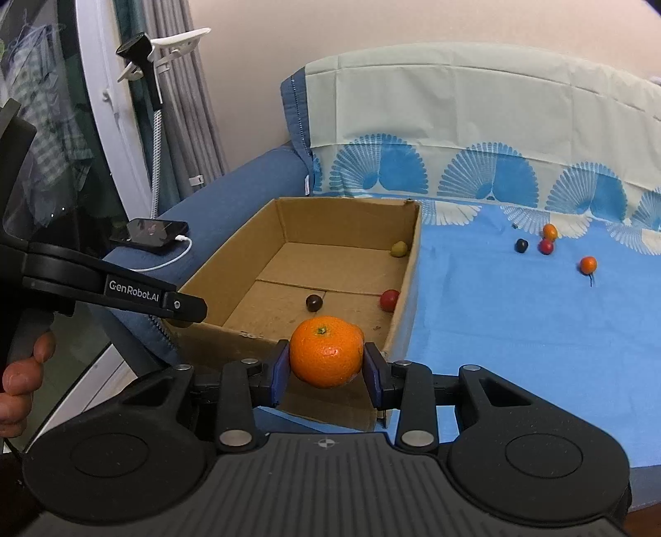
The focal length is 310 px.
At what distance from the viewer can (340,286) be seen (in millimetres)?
507

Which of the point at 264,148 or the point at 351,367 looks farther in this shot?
the point at 264,148

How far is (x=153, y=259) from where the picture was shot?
41.4 cm

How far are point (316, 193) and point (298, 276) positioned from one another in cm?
38.0

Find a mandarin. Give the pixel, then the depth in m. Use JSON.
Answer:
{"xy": [326, 350], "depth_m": 0.123}

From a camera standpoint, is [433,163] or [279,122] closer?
[433,163]

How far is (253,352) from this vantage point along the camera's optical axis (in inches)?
12.13

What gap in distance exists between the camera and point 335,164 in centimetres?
78.6

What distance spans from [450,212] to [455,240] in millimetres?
113

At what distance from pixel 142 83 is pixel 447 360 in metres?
1.142

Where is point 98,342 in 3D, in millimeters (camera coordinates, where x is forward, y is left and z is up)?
(986, 936, -270)

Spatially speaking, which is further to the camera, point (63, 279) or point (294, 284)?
point (294, 284)

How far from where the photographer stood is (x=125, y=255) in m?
0.418

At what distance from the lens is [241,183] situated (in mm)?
647

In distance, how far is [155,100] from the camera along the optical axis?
69.2 centimetres

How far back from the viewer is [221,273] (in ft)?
1.501

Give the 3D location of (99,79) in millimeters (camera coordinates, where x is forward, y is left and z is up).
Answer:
(743, 862, 746)

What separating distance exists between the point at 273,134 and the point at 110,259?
0.806 m
